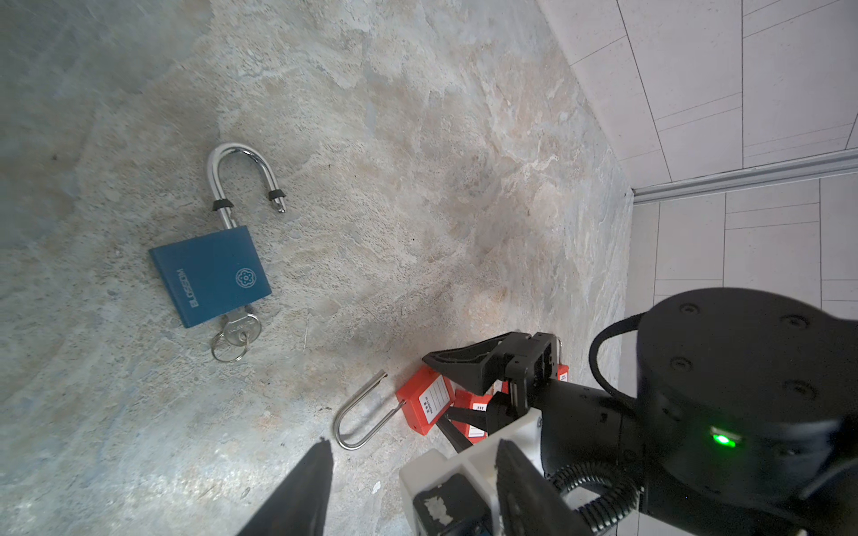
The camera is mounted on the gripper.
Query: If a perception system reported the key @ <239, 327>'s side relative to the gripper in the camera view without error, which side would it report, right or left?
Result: left
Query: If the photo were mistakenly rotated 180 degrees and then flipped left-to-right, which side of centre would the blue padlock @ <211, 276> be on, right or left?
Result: left
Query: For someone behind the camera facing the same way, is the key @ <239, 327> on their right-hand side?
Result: no
